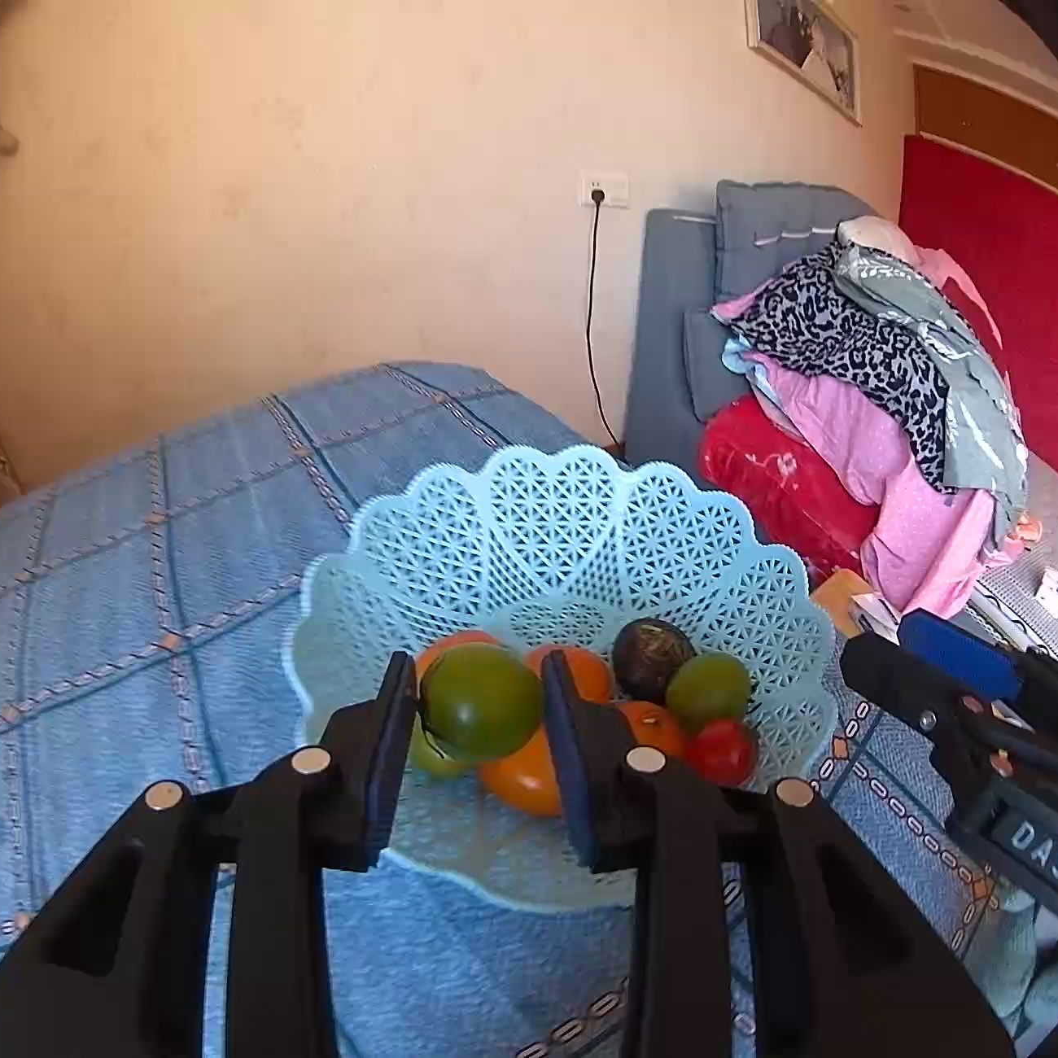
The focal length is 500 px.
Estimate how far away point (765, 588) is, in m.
0.202
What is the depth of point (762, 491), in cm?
116.0
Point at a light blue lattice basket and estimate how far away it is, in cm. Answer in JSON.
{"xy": [566, 522], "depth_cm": 26.3}
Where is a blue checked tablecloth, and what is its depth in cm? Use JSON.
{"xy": [77, 652], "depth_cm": 22.1}
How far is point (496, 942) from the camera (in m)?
0.135
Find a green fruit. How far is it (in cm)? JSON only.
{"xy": [480, 698], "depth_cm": 10.3}
